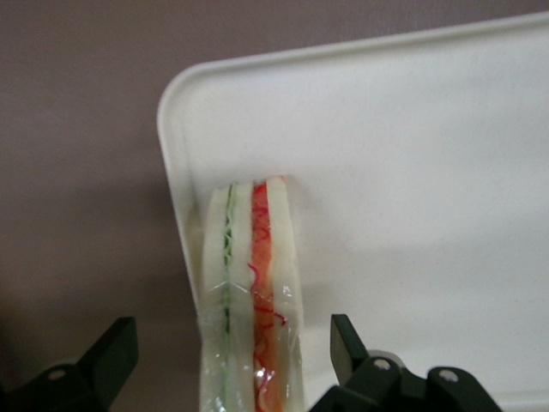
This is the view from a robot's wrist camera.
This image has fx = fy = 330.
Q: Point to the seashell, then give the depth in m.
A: Not in the image.
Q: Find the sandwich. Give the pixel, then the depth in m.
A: (x=254, y=293), 0.169 metres
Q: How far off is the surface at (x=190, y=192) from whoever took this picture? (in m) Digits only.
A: 0.216
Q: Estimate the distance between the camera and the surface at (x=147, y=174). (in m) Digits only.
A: 0.216
